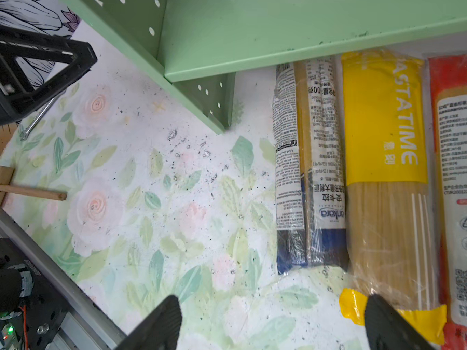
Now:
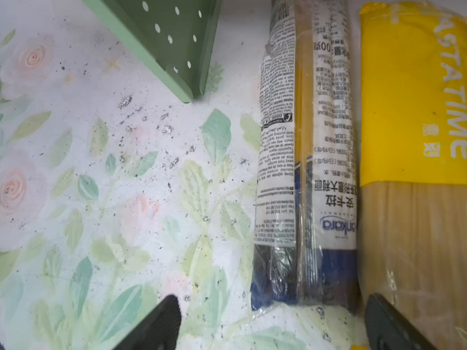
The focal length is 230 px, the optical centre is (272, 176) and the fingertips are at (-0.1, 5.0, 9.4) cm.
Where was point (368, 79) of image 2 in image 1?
[347, 111]
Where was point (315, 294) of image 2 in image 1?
[319, 258]
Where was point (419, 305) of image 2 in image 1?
[382, 258]
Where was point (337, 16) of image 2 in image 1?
[324, 65]
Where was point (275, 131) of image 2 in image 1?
[286, 153]
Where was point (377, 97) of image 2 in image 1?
[353, 124]
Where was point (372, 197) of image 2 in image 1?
[353, 193]
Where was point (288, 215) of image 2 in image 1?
[298, 209]
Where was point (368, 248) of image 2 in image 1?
[352, 226]
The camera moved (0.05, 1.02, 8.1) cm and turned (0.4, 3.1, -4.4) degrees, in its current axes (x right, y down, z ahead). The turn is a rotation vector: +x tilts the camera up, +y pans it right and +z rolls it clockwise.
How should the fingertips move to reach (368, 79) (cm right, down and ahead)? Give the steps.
Same point in image 1: (347, 111)
Lens distortion: small
Without the rotation = (347, 111) rotated by (-0.4, -3.1, 4.4) degrees = (338, 119)
Parallax in y = 119 - 79 = 40 px
Pixels from centre = 119 - 176 = -57 px
Depth = (focal length × move down - pixels from centre × move ahead) / parallax = (230 × 1.02 - (-57) × 8.1) / 40 = (234.6 - (-461.7)) / 40 = 696.3 / 40 = 17.4 cm
Right of the camera ≈ 7.2 cm
Down from the camera ≈ -6.9 cm
From the fingertips = (right, down, depth) - fingertips = (7.2, -6.9, 17.4) - (-0.1, 5.0, 9.4) = (7.3, -11.9, 8.0) cm
Is that point where the fingertips would close? no
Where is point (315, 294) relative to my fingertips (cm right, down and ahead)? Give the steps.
Same point in image 1: (319, 258)
Lens distortion: small
Without the rotation = (319, 258) rotated by (-0.4, -3.1, 4.4) degrees = (300, 262)
Parallax in y = 262 - 294 = -32 px
Pixels from centre = 262 - 176 = 86 px
Depth = (focal length × move down - pixels from centre × move ahead) / parallax = (230 × 1.02 - 86 × 8.1) / (-32) = (234.6 - 696.6) / (-32) = -462 / (-32) = 14.4 cm
Right of the camera ≈ 2.7 cm
Down from the camera ≈ 6.9 cm
From the fingertips = (right, down, depth) - fingertips = (2.7, 6.9, 14.4) - (-0.1, 5.0, 9.4) = (2.8, 1.9, 5.0) cm
Is that point where the fingertips would close? no
